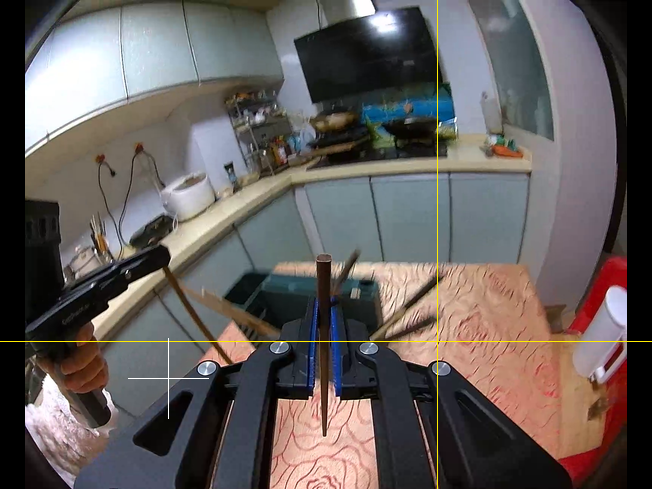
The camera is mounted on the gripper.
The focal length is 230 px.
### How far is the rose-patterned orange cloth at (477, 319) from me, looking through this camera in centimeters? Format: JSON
{"answer_cm": 32.6}

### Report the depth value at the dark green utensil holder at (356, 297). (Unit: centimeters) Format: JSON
{"answer_cm": 24.4}

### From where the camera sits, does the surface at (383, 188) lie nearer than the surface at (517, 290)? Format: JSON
{"answer": false}

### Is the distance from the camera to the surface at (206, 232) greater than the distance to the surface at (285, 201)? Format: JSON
{"answer": false}

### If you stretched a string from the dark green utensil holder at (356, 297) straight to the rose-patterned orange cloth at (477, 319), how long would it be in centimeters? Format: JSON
{"answer_cm": 25.6}

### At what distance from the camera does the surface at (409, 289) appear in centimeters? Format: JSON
{"answer_cm": 44.4}

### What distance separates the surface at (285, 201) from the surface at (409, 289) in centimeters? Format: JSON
{"answer_cm": 90.4}

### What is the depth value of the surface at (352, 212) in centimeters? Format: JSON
{"answer_cm": 116.0}

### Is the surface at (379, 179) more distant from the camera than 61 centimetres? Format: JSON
{"answer": true}

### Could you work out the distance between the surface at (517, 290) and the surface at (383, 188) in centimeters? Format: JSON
{"answer_cm": 76.9}

